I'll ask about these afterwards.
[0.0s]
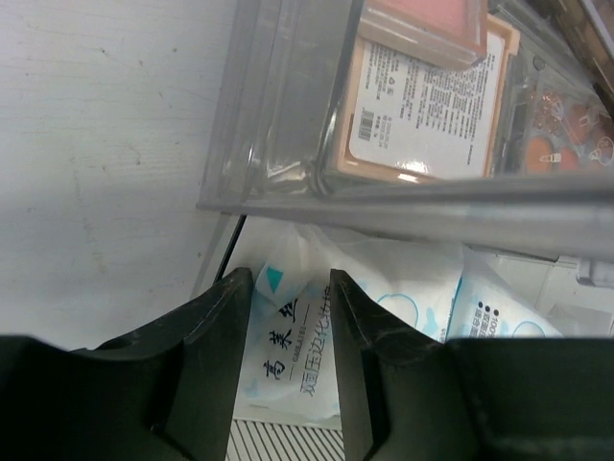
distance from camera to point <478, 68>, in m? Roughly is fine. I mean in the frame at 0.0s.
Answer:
about 0.14 meters
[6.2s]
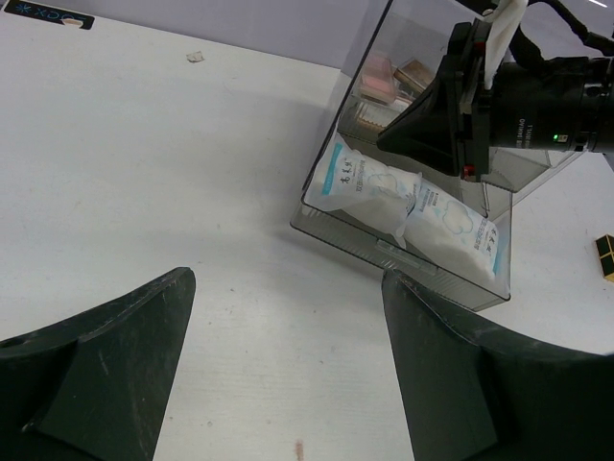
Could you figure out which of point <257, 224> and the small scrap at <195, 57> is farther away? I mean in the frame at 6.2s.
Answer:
the small scrap at <195, 57>
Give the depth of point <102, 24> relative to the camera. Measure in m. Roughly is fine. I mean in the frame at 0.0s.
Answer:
about 0.20 meters
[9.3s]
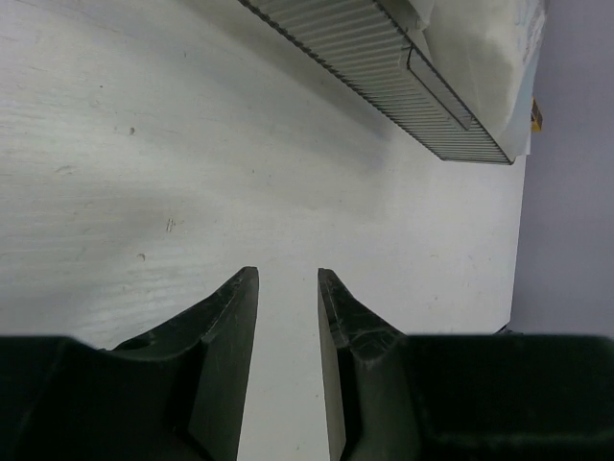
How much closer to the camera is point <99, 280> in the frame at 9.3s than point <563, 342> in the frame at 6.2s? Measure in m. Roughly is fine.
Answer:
0.34 meters
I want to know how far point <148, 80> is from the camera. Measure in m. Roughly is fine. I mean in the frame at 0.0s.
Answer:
about 0.21 meters
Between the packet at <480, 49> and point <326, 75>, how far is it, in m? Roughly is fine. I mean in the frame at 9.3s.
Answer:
about 0.10 meters
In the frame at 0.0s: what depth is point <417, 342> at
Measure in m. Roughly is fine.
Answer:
about 0.08 meters
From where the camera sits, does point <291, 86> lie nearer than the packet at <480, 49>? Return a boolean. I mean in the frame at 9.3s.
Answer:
false
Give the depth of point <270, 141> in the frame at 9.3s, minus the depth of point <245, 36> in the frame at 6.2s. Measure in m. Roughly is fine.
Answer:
-0.39 meters
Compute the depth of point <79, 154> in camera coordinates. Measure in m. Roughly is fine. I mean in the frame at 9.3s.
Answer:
about 0.15 meters
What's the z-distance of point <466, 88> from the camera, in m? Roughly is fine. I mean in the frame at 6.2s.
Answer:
about 0.23 meters
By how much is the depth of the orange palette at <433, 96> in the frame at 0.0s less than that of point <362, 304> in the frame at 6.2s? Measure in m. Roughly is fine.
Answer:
0.31 meters
